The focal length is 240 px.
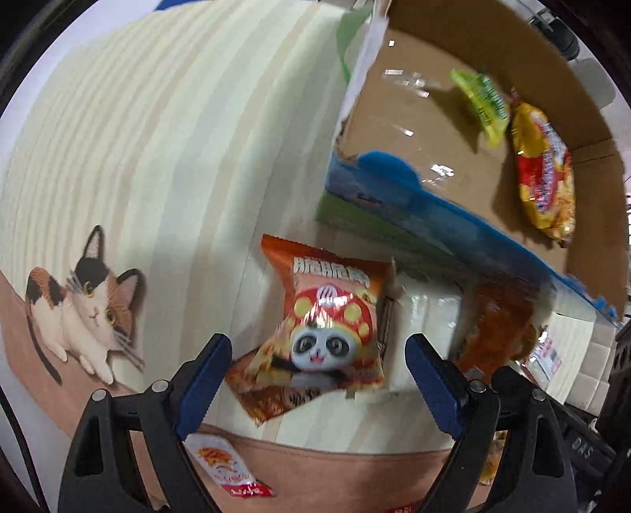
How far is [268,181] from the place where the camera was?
161 mm

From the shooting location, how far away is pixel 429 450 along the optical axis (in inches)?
7.27

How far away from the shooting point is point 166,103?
0.141m

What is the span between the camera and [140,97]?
13.7cm

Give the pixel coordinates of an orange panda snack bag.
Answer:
(327,328)

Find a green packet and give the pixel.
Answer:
(483, 102)

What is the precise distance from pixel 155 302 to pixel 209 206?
3.42 inches

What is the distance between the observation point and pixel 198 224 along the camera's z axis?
158 millimetres

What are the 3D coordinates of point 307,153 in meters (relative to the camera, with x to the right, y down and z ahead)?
(-0.005, -0.082, 0.162)

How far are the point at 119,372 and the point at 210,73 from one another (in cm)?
28.0

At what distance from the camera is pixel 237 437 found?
0.170 meters

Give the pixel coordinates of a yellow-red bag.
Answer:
[545, 174]

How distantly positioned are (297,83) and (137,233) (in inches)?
6.81

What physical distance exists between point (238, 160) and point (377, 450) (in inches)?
10.87

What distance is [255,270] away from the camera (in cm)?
16.5

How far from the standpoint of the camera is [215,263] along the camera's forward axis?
16.2 cm

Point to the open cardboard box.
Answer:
[454,130]

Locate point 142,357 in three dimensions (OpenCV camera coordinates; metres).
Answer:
(-0.150, 0.078, 0.162)
